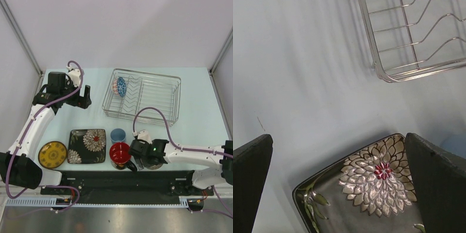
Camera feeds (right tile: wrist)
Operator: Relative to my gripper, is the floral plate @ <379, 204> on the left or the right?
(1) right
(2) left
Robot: 1
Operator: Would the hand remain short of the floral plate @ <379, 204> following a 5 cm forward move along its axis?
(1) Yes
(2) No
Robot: 2
